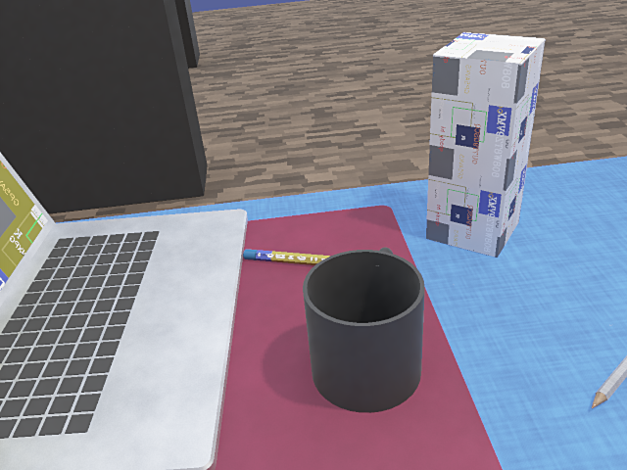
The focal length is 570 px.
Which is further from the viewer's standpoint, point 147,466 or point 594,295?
point 594,295

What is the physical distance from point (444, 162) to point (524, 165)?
8.8 cm

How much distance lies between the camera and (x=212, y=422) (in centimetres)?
40.9

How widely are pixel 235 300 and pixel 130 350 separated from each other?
3.98 inches

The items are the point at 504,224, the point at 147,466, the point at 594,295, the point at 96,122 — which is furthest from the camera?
the point at 96,122

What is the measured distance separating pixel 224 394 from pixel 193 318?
88 millimetres

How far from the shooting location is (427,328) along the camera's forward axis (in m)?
0.489

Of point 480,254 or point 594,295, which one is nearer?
point 594,295

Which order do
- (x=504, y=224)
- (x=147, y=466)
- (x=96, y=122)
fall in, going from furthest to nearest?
(x=96, y=122), (x=504, y=224), (x=147, y=466)

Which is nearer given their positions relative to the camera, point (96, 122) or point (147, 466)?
point (147, 466)

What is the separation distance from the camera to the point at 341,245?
0.602 meters

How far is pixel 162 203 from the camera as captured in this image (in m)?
2.013

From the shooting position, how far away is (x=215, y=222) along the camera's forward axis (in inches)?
25.04

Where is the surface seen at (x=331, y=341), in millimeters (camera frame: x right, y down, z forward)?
(12, 72, 391)

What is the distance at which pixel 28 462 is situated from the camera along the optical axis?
39.2 centimetres

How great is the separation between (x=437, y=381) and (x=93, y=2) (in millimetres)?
1614

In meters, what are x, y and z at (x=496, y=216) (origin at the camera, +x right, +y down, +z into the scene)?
(0.173, -0.017, 0.542)

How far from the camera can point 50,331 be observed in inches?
19.80

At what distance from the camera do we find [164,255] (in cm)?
59.0

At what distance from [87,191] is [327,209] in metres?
1.531

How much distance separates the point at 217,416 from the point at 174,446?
0.035m

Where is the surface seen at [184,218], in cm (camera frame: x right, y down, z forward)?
(-14.5, -1.8, 64.8)

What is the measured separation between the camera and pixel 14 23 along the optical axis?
1660 millimetres
